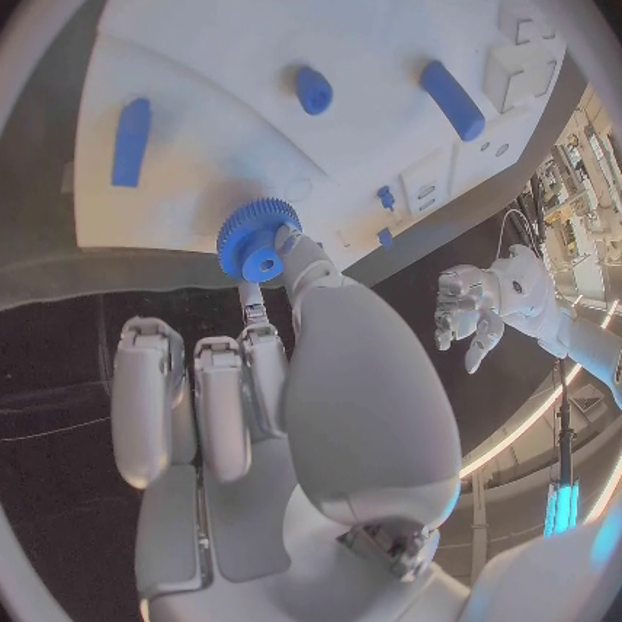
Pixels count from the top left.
In three-dimensional space, how far apart are the point at 368,169 and the point at 271,151?
89 mm
In three-dimensional space, how far apart are the point at 346,220 and the point at 305,214?
61 mm
In three-dimensional space, how far apart are the point at 233,134 and the point at 409,188?
179 mm
Need the farther of the point at 359,259 and the point at 409,188 from the camera.
the point at 359,259
Relative to the camera, is the point at 271,151 farther off than the point at 346,220? Write 1 for yes and 0 for no.
0
What's the range from the camera to the point at 233,134?
81 mm
What's the range from the camera to the point at 368,169?
148 mm
